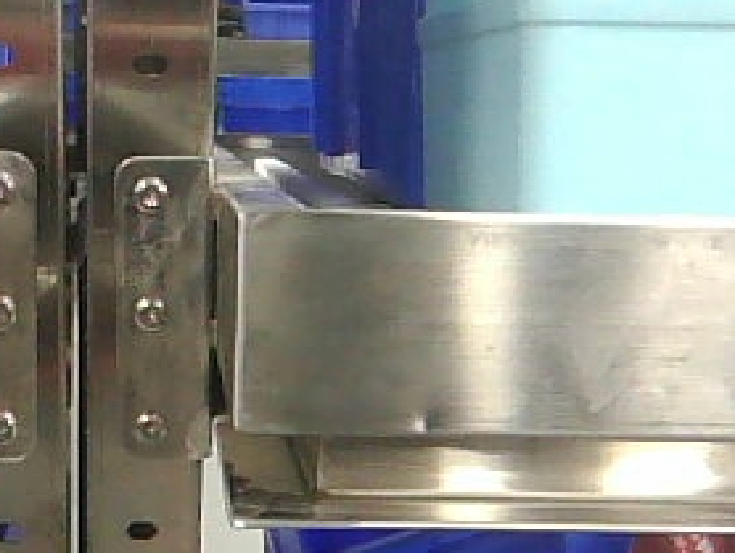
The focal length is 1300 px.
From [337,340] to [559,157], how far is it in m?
0.136

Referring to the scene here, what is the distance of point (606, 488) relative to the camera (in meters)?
0.440

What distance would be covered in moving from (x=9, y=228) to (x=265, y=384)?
0.110m

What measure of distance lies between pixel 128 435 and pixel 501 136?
183 mm

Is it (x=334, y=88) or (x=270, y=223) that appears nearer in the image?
(x=270, y=223)

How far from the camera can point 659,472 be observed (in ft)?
1.450

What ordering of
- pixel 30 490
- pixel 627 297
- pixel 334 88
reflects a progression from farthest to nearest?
pixel 334 88, pixel 30 490, pixel 627 297

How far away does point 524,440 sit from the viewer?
42.3 cm

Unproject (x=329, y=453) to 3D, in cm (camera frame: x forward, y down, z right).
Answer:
(45.7, 6.2, -1.3)

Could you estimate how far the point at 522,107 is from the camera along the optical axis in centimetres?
49.9

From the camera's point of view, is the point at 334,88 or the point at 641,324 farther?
the point at 334,88

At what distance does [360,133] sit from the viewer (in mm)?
837

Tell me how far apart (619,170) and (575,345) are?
4.42 inches

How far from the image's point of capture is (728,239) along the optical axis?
1.303ft

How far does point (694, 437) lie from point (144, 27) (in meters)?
0.227

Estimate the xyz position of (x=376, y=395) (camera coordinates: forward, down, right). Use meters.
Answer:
(0.395, 0.036, 0.003)

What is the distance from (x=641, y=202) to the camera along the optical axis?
0.486 meters

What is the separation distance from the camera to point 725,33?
0.482 meters

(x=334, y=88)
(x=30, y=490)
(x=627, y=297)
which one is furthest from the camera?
(x=334, y=88)

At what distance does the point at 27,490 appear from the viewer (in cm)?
49.0

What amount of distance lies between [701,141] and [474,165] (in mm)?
92

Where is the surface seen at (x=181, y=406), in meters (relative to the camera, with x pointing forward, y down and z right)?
(0.485, 0.049, -0.070)
